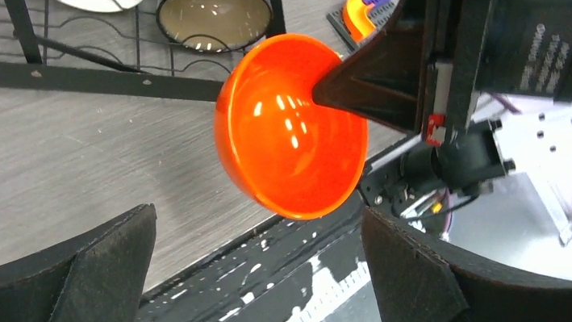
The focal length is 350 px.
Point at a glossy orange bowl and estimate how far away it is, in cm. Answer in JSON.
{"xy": [290, 141], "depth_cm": 24.7}
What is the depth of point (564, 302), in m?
0.050
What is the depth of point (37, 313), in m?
0.072
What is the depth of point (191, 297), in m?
0.372
